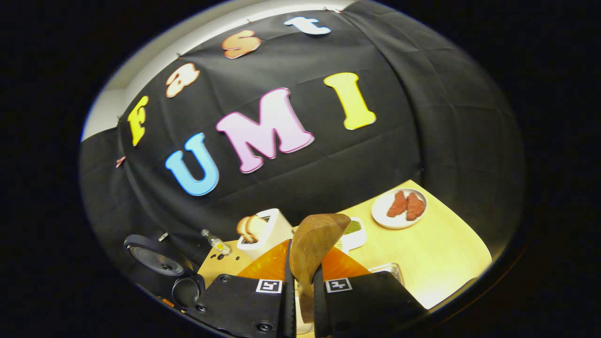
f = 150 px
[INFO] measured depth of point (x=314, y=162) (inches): 27.1
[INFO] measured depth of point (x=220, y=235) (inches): 32.2
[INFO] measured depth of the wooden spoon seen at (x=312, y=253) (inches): 3.1
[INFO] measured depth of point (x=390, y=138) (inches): 25.6
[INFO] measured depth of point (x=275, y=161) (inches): 26.9
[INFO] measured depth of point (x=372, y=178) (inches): 28.6
